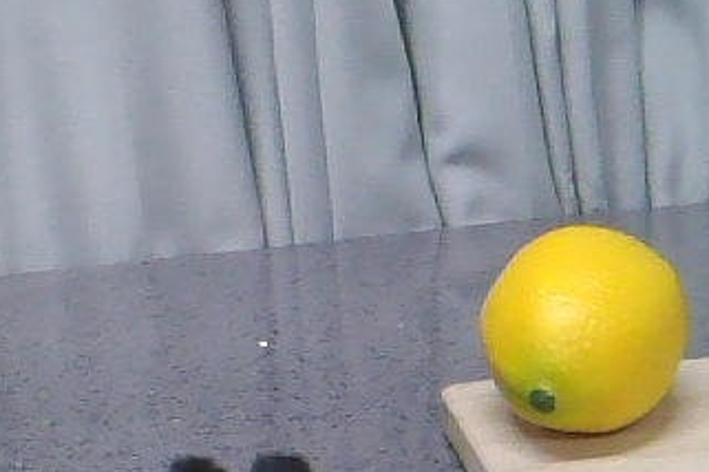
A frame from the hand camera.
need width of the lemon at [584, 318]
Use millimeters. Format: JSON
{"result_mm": 65}
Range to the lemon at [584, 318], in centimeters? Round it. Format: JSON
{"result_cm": 35}
